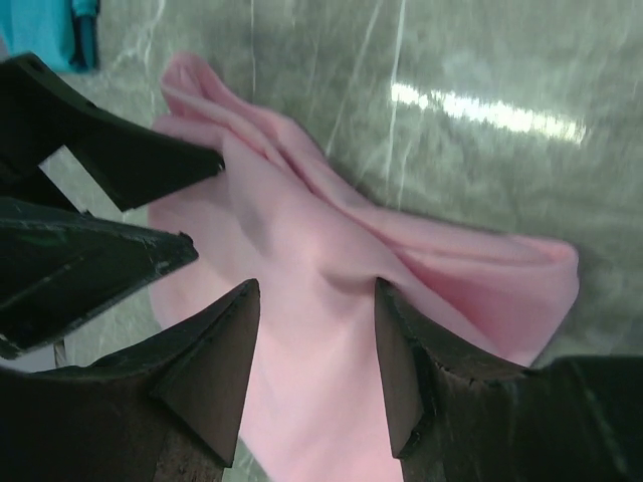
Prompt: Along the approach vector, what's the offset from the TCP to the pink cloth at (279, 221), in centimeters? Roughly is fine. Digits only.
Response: 4

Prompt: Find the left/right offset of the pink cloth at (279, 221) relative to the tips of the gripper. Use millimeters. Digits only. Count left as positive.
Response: 18

